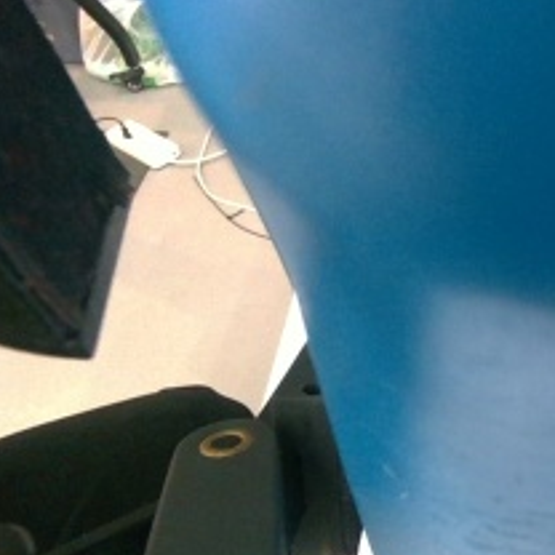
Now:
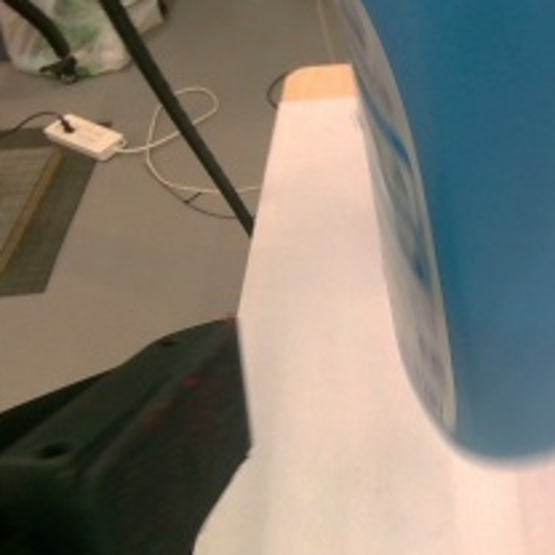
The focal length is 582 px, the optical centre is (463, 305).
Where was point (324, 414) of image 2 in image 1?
hidden
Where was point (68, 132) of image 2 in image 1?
[126, 137]
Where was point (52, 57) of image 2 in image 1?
[122, 65]
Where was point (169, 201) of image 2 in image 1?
[213, 215]
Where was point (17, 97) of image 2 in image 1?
[87, 99]
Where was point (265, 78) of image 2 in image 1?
hidden
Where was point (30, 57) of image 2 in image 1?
[102, 63]
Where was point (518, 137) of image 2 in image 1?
moved
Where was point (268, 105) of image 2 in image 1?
hidden
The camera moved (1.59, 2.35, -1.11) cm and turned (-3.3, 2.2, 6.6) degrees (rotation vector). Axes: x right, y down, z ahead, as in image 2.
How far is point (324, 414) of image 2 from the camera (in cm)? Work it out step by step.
Match in image 1: hidden, so can't triangulate
Estimated depth ≈ 32.3 cm
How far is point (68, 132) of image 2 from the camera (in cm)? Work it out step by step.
Match in image 1: (126, 137)
Lens distortion: small
Without the rotation = (126, 137) rotated by (3.3, -2.2, -6.6) degrees = (69, 139)
Shift in y = 139 - 132 = 7 px, too small to triangulate
Estimated depth ≈ 155.8 cm
